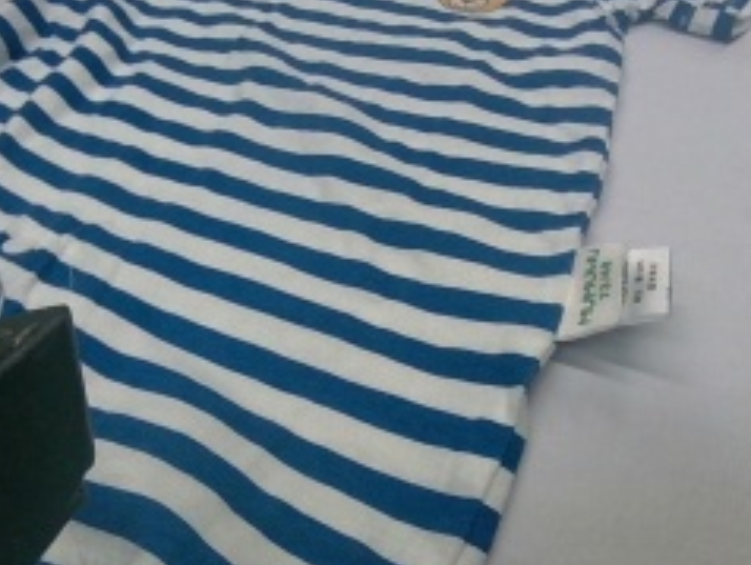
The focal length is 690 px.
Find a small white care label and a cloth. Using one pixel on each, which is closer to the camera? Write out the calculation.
Small white care label: pixel (623, 276), depth ≈ 16.9 cm
Cloth: pixel (260, 159), depth ≈ 22.7 cm
Comparison: 16.9 < 22.7
Answer: small white care label
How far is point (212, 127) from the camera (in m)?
0.241
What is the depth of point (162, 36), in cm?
29.2
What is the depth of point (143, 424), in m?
0.156
